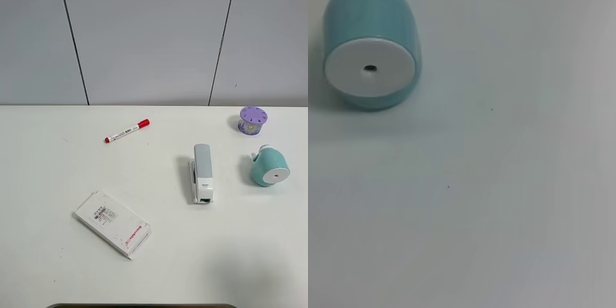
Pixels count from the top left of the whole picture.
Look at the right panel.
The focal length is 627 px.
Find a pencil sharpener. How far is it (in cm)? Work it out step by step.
Pixel: (369, 51)
Opposite edges: (324, 38), (418, 38)
Size in pixels = 418 - 324 = 94 px
True size ≈ 6.1 cm
Depth = focal length · true size / size in pixels = 627 · 6.1 / 94 = 40.7 cm
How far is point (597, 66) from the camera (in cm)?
48.2
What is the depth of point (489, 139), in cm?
44.4
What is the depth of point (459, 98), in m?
0.466
